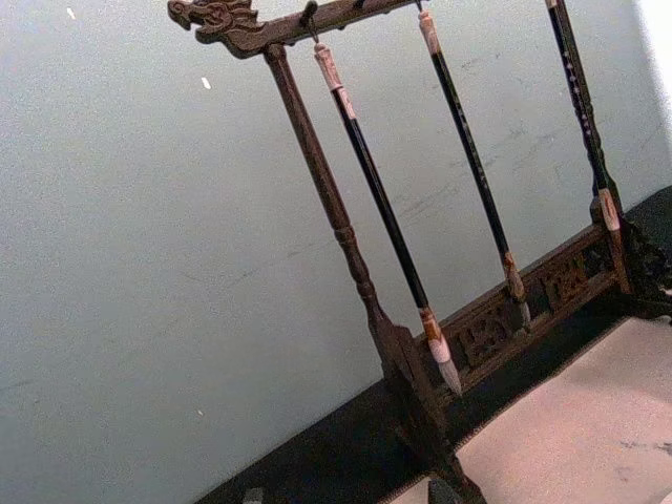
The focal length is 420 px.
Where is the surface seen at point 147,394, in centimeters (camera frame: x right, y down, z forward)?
(-18.5, 14.4, 39.9)

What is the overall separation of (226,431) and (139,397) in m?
0.095

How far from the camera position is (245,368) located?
42.5 centimetres

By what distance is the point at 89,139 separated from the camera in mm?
343

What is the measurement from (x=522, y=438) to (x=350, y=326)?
0.229 m

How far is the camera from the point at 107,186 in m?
0.354

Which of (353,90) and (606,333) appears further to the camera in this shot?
(353,90)

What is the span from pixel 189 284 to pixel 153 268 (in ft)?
0.115

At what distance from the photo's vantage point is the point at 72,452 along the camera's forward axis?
15.23 inches

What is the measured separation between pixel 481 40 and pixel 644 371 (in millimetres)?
355

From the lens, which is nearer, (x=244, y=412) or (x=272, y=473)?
(x=272, y=473)

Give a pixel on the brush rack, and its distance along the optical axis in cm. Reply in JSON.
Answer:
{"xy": [357, 273], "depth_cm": 27.2}

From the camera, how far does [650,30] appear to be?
51.6 centimetres

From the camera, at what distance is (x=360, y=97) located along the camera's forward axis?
0.410 meters

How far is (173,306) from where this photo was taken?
1.284ft

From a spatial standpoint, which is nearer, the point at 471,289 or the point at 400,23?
the point at 400,23

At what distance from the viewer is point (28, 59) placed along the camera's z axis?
0.319 metres

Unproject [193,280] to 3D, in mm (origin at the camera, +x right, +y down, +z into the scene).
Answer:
(-137, 33, 393)
